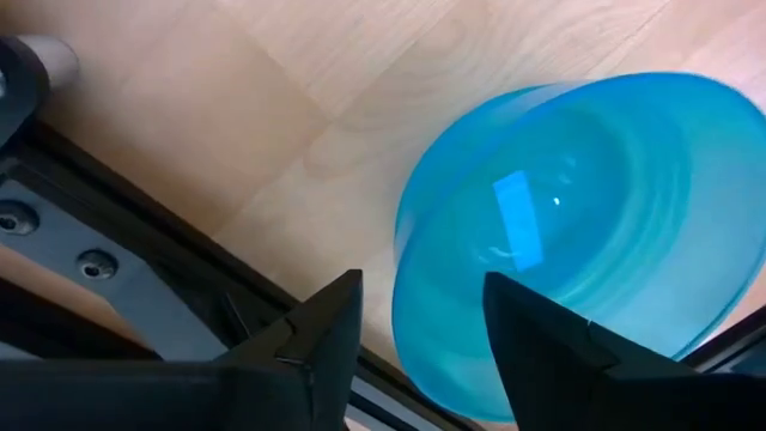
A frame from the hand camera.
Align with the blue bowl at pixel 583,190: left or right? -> Right
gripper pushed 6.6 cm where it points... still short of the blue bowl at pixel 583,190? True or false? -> False
